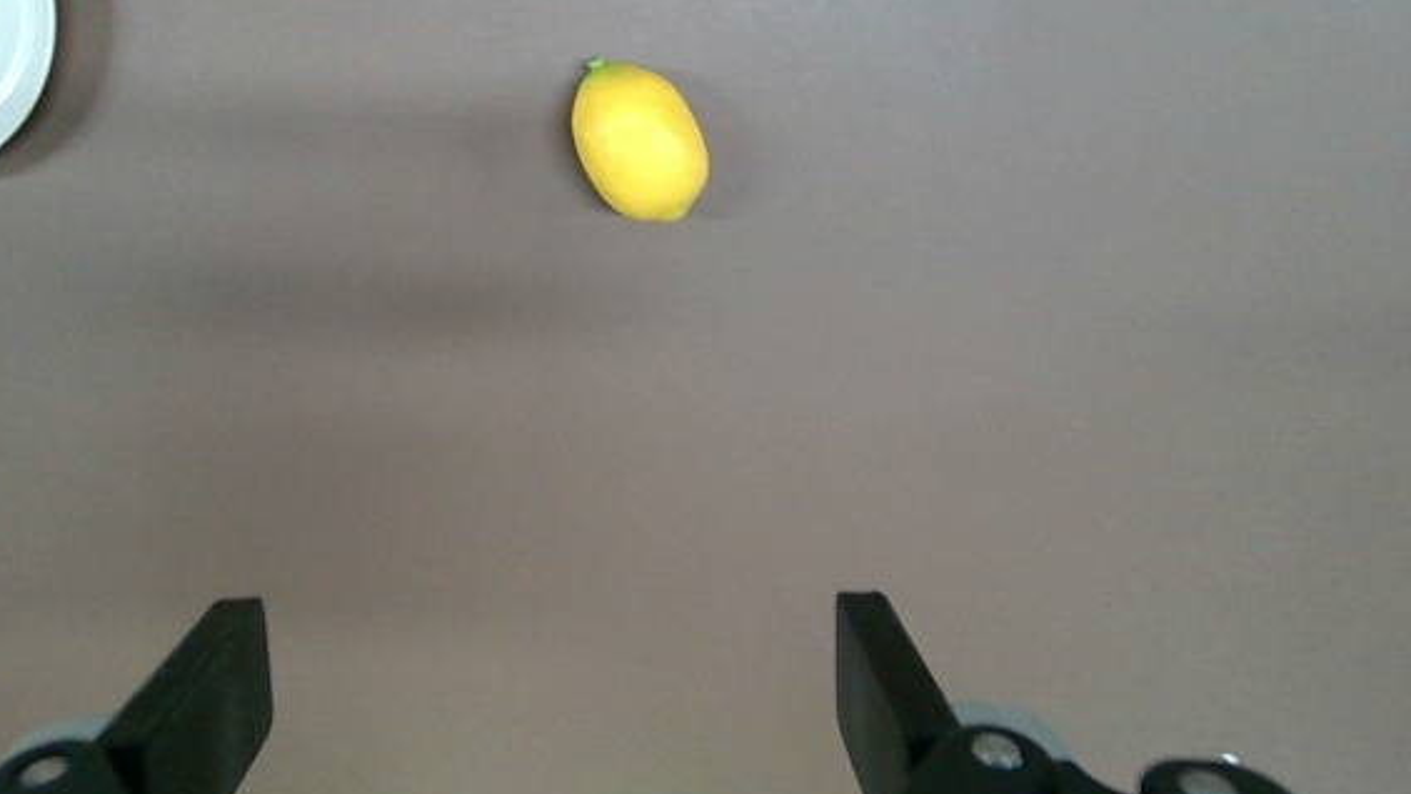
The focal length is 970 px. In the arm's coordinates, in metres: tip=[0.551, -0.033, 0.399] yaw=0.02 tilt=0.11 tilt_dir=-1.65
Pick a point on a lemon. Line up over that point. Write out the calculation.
Lemon: pixel (638, 133)
Spot straight below the gripper: (600, 200)
Error right in the picture ≈ 0.021 m
Error up in the picture ≈ 0.045 m
Picture right, in the arm's axes = (cos(yaw), sin(yaw)) = (cos(0.02), sin(0.02)) = (1.000, 0.020)
Picture up, in the arm's axes = (-sin(yaw), cos(yaw)) = (-0.020, 1.000)
Move = error right × picture right + error up × picture up = 0.021 × (1.000, 0.020) + 0.045 × (-0.020, 1.000) = (0.020, 0.045) m
New position = tip + move = (0.551, -0.033) + (0.020, 0.045) = (0.571, 0.012) m
Distance to move = √(0.020² + 0.045²) = 0.049 m
Lined up before moving (within 0.02 m)? 0.049 ≥ 0.02, so no
